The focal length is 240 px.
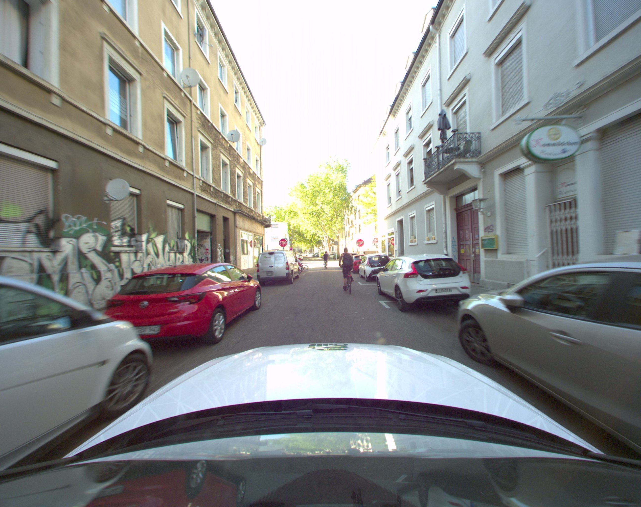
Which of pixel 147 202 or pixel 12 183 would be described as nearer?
pixel 12 183

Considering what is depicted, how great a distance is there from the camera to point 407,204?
15958 millimetres

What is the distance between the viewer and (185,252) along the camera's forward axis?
10715mm

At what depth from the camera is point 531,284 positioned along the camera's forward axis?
249cm

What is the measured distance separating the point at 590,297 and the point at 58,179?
375 inches

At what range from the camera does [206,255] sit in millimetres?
13654

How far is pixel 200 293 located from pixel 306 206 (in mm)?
51032

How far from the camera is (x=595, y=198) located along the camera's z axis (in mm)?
5120

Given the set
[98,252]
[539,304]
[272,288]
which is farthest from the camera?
[272,288]

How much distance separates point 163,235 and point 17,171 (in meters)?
4.31

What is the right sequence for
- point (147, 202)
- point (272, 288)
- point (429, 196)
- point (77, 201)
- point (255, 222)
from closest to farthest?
point (77, 201) → point (147, 202) → point (272, 288) → point (429, 196) → point (255, 222)

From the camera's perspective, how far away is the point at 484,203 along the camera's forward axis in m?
8.10

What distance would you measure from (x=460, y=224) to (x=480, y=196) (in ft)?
7.37

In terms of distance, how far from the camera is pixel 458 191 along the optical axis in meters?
10.2

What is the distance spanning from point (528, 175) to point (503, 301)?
6049 millimetres

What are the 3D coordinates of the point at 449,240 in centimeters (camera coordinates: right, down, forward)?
(571, -51, 1097)

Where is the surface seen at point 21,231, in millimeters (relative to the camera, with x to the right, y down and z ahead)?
(-6460, -440, 5104)

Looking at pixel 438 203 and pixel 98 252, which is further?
pixel 438 203

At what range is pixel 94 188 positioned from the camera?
6541mm

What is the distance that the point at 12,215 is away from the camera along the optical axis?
4.94 metres

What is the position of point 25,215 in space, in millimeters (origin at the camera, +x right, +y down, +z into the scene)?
(-6438, -786, 5159)

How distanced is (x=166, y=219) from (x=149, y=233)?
1.06 m

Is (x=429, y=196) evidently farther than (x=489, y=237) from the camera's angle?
Yes
